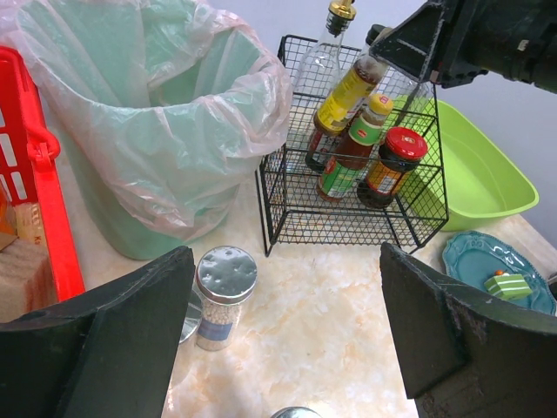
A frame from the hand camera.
Of the silver-lidded jar near <227, 270> and the red basket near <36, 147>, the one closer to the gripper's fingertips is the silver-lidded jar.
Measured at the fingertips, my distance to the red-lidded jar near <403, 150> is 0.404 m.
The small bottle near <343, 169> sits 0.387 m from the gripper's fingertips.
